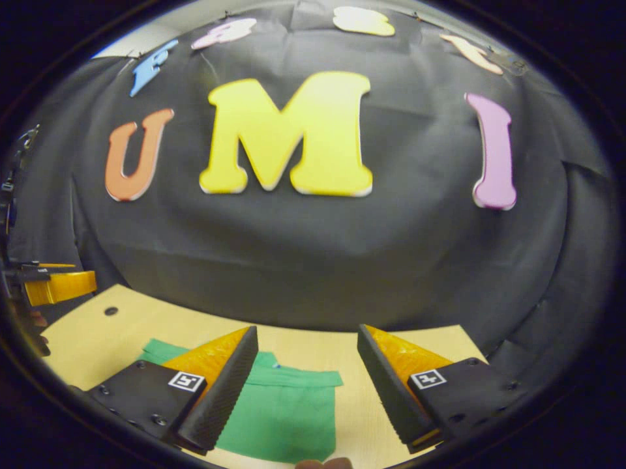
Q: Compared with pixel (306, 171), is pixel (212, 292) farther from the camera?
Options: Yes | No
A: Yes
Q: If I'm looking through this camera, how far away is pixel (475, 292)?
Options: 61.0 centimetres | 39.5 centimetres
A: 39.5 centimetres
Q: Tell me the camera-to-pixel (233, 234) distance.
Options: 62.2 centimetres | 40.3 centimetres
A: 40.3 centimetres
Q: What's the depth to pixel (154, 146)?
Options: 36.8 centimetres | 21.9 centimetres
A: 36.8 centimetres
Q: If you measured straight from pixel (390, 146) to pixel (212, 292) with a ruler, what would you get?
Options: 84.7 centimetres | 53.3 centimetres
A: 53.3 centimetres
